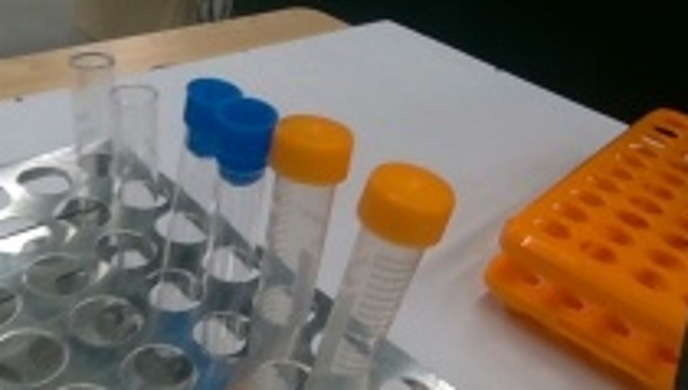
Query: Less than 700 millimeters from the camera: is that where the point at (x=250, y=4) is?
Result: no
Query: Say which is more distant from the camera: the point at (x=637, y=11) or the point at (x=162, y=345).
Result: the point at (x=637, y=11)
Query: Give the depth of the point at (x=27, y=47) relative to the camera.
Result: 2082 millimeters
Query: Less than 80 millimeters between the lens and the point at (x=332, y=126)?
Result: no
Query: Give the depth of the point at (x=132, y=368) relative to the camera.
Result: 172 millimeters
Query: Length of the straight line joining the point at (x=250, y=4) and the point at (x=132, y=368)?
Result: 1484 millimeters
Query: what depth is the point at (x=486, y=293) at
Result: 364 millimeters
